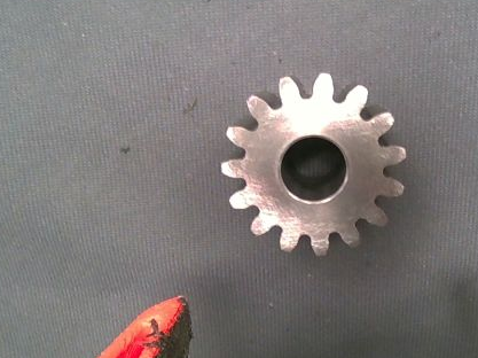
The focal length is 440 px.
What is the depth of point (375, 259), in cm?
13.0
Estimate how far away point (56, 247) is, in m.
0.13
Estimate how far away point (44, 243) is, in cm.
13.0
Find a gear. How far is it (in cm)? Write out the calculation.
Location: (316, 118)
Edge pixels: (289, 78), (333, 232)
Apparent span = sqrt((333 - 289)^2 + (232 - 78)^2) = 160 px
Physical span ≈ 3.6 cm
Depth = focal length * physical span / apparent span = 440 * 3.6 / 160 = 9.9 cm
